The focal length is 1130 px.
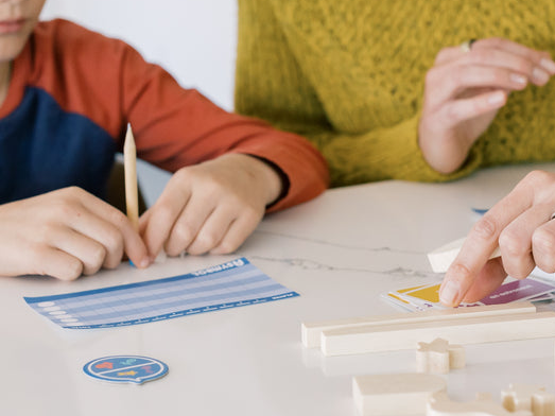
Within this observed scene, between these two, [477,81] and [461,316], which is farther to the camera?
[477,81]

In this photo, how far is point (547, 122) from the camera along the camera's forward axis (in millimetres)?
1431

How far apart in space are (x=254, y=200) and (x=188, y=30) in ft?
8.82

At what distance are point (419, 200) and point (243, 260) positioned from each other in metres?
0.27

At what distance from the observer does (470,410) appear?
28.0 inches

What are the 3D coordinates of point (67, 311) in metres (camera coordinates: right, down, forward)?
(-0.18, 0.09, 0.96)

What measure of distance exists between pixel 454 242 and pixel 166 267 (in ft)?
0.90

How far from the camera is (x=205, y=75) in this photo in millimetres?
3668

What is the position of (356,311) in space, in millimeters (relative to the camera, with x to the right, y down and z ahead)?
(65, 85, 933)

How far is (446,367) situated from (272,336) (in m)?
0.15

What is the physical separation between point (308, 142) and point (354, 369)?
0.64m

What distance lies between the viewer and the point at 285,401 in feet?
2.53

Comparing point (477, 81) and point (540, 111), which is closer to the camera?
point (477, 81)

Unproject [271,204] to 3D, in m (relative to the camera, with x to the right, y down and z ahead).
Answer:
(-0.01, 0.00, 1.24)

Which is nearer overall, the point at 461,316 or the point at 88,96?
the point at 461,316

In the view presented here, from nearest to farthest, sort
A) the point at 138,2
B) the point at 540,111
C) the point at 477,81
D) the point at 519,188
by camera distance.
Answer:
the point at 519,188
the point at 477,81
the point at 540,111
the point at 138,2

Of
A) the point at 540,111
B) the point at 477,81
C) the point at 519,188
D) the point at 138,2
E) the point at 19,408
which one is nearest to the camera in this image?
the point at 19,408

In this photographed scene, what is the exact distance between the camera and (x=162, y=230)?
110 centimetres

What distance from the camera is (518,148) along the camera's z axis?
1.44 metres

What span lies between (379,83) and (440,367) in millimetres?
737

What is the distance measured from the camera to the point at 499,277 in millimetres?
936

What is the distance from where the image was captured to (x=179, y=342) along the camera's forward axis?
0.88 m

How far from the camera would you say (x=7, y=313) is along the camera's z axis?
0.96 metres
